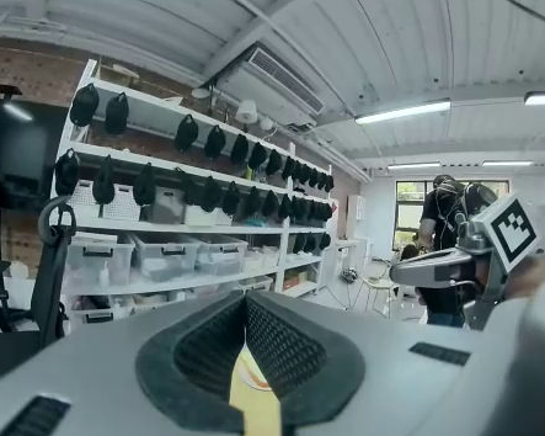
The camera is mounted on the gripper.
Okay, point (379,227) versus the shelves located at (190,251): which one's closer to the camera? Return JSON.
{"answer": "shelves located at (190,251)"}
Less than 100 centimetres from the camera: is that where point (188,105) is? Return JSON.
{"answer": false}
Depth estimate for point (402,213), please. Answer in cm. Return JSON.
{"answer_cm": 522.4}
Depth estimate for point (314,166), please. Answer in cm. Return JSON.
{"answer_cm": 242.0}
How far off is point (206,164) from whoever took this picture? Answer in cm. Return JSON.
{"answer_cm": 193.9}
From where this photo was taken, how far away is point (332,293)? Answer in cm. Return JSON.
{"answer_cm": 295.7}
